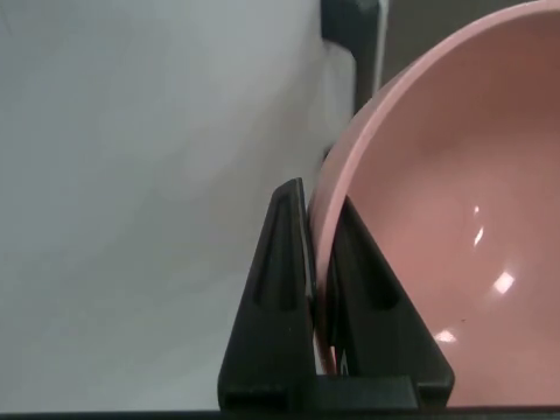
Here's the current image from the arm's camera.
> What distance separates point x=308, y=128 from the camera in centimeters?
roughly 21.4 cm
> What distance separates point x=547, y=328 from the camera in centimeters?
roughly 15.3 cm
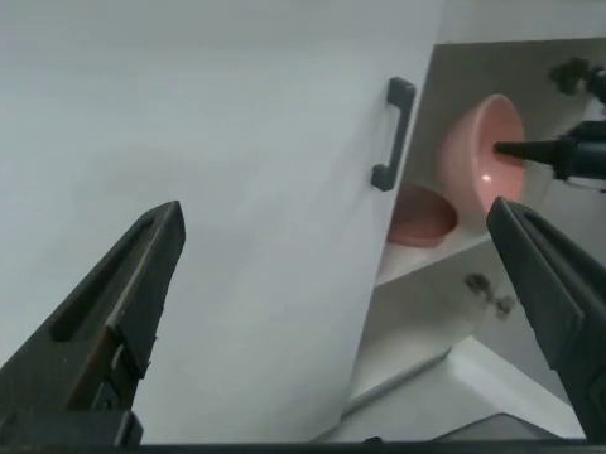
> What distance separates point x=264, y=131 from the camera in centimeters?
roughly 30.7 cm
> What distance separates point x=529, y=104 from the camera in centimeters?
roughly 67.0 cm
